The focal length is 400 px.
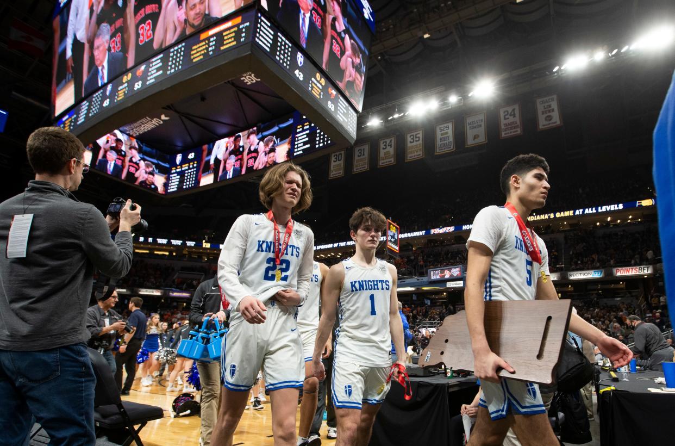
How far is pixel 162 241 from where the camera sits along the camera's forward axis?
105 ft

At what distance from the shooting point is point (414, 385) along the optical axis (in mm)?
4090

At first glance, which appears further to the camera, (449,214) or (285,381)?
(449,214)

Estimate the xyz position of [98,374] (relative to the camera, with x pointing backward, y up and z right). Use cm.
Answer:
(-331, -124, -196)

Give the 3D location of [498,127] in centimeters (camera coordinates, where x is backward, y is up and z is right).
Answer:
(-2383, 564, 945)

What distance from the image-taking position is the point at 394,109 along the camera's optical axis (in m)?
18.4

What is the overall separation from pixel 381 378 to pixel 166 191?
763 centimetres

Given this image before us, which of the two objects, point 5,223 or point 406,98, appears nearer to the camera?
point 5,223

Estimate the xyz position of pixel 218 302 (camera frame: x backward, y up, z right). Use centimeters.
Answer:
(-469, -92, -138)

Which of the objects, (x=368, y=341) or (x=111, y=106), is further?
(x=111, y=106)

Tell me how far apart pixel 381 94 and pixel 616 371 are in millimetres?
15779

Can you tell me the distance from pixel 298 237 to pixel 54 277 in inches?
56.1

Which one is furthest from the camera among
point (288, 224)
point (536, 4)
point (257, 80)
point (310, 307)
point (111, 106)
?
point (536, 4)

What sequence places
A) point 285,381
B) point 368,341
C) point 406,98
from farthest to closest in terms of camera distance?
point 406,98 → point 368,341 → point 285,381

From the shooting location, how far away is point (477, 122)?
54.0 ft

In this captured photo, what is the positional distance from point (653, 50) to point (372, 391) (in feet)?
53.2

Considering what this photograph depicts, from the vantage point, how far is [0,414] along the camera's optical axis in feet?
5.65

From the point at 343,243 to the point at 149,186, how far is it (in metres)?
23.0

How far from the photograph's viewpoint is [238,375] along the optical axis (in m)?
2.37

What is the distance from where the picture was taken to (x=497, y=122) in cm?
2331

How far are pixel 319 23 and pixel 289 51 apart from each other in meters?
0.90

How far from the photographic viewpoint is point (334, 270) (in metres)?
3.54

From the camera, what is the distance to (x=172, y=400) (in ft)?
25.8
